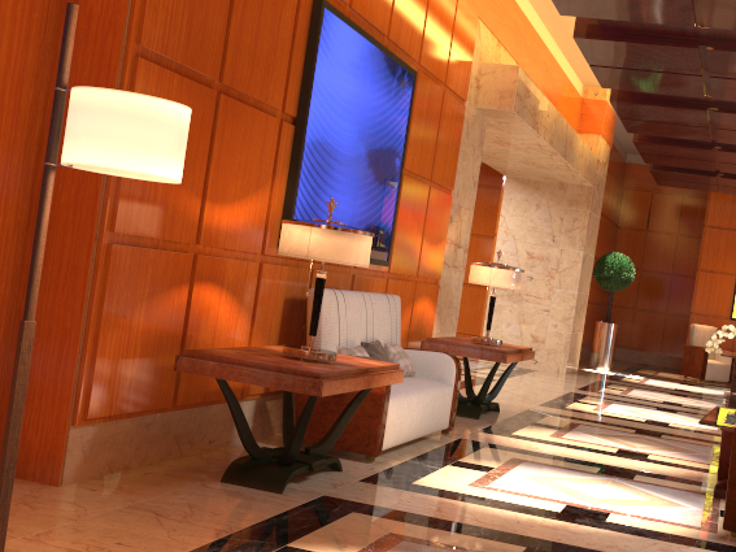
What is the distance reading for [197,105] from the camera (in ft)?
18.1

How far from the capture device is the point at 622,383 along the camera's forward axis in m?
16.1

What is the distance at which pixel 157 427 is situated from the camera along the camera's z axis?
5.67 m

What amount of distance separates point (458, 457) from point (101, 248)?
3099mm

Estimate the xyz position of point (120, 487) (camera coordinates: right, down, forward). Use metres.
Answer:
(-1.07, 0.92, 5.04)

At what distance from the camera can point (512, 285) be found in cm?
946

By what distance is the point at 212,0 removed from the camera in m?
5.49

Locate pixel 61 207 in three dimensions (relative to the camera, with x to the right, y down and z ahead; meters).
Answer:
(-1.29, -0.29, 4.95)

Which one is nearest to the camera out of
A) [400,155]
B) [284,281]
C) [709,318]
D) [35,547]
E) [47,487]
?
[35,547]

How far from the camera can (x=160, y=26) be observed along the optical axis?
508 centimetres

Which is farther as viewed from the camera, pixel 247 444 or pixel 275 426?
pixel 275 426

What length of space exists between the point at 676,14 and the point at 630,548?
4.66 m

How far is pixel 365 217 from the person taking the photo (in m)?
7.87

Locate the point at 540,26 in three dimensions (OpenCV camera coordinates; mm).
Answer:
(1973, -2843, 13081)

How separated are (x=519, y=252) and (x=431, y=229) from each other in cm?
728

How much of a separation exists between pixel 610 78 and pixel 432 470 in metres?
5.88

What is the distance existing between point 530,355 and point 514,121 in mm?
2528

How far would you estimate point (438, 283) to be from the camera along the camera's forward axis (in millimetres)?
10247

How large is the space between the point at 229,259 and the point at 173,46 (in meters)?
1.27

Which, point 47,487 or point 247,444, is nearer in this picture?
point 47,487

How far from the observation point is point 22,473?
16.3 ft

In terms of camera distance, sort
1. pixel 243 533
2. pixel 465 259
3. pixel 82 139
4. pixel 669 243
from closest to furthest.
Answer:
pixel 82 139, pixel 243 533, pixel 465 259, pixel 669 243
